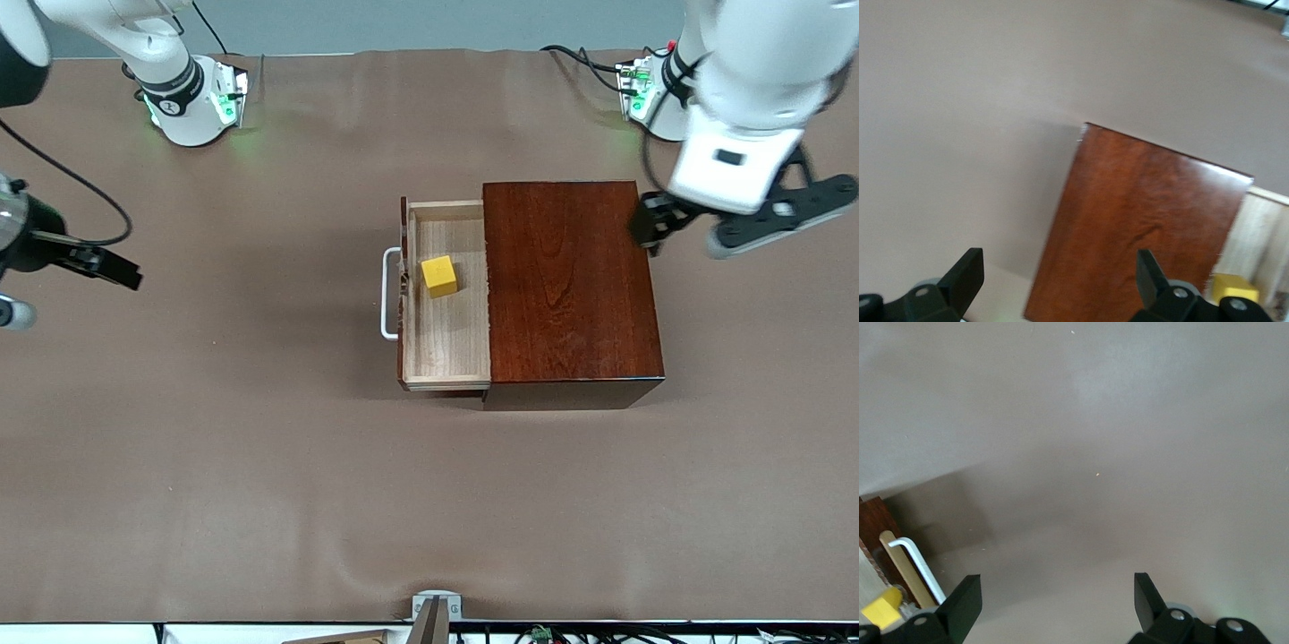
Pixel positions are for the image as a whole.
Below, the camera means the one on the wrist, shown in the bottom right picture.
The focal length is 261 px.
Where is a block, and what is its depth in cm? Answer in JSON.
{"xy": [882, 606], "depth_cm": 44.2}
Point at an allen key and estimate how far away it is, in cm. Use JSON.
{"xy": [916, 563], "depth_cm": 48.0}
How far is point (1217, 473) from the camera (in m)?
0.536
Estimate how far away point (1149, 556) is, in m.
0.593
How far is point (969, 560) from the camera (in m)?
0.610
